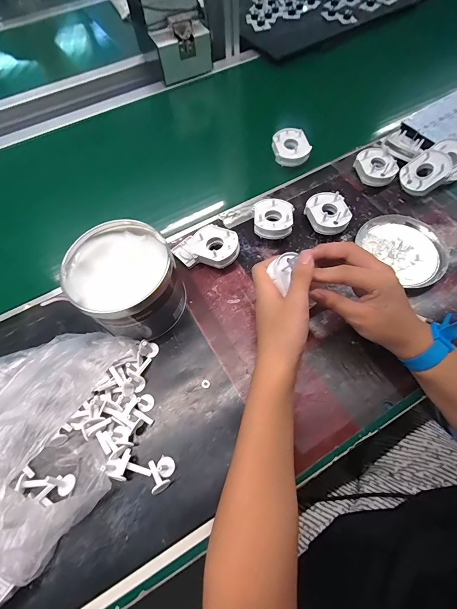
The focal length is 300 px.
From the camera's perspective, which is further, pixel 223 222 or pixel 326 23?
pixel 326 23

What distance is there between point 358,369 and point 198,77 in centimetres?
73.5

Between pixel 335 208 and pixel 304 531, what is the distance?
0.496 m

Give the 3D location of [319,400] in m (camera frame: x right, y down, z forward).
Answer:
(0.112, 0.118, 0.366)

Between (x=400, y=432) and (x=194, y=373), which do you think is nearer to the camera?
(x=194, y=373)

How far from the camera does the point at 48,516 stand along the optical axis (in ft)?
0.956

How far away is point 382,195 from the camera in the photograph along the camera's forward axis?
49.4 centimetres

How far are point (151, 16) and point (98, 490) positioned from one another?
33.44 inches

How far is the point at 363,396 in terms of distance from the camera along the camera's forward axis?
1.200 feet

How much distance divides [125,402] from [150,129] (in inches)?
31.55

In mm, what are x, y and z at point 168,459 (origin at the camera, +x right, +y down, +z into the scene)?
(-69, 179, 345)

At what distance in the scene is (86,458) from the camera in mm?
349

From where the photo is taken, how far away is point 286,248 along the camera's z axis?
18.24 inches

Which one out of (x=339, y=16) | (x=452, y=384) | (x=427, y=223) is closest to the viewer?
(x=452, y=384)

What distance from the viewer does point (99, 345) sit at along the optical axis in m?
0.354

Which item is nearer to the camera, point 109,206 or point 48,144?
point 48,144

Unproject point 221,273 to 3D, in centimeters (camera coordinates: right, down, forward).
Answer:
(-1.1, -4.7, 44.7)

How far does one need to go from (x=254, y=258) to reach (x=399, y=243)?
0.737 feet

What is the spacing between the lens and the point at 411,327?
32.0 centimetres

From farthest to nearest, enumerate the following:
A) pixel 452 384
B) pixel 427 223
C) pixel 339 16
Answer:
pixel 339 16
pixel 427 223
pixel 452 384

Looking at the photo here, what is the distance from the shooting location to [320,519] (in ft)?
1.497

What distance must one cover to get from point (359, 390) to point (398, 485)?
0.765 feet

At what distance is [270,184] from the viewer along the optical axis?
46.58 inches
